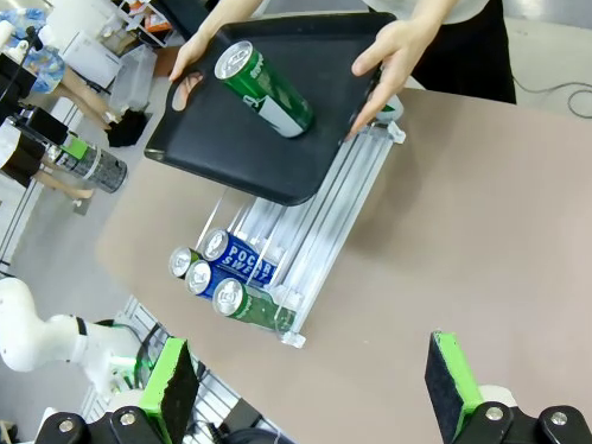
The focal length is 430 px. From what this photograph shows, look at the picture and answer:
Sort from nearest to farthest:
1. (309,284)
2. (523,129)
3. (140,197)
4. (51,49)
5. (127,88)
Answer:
(523,129) → (309,284) → (140,197) → (51,49) → (127,88)

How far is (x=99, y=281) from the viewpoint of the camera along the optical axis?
263.8 cm

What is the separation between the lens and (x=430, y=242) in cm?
58.9

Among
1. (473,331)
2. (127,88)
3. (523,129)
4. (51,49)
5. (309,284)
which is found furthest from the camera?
(127,88)

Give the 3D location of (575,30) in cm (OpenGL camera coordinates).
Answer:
(118.9, 81.7, -144.6)

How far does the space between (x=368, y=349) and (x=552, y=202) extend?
1.062 feet

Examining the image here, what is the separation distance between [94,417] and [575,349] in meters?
1.229

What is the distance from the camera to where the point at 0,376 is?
3.357 meters

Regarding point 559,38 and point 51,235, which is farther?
point 51,235

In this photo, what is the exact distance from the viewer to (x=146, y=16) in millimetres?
3074

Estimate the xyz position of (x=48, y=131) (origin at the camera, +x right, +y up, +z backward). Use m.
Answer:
(-0.308, 0.109, -0.467)

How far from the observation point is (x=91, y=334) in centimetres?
95.9

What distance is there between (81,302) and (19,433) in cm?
155.0

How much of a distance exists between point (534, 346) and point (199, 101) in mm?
634

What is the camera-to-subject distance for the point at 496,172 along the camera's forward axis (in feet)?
1.864

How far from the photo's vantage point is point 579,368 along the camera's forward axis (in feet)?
1.361

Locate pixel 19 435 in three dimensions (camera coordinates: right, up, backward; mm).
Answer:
(-2374, -1816, -2831)

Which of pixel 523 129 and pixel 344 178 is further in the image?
pixel 344 178

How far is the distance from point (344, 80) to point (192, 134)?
27.7 centimetres

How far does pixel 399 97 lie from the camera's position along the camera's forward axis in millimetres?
713

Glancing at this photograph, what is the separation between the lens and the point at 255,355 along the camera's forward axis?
0.684m

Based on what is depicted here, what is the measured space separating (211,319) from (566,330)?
22.84 inches
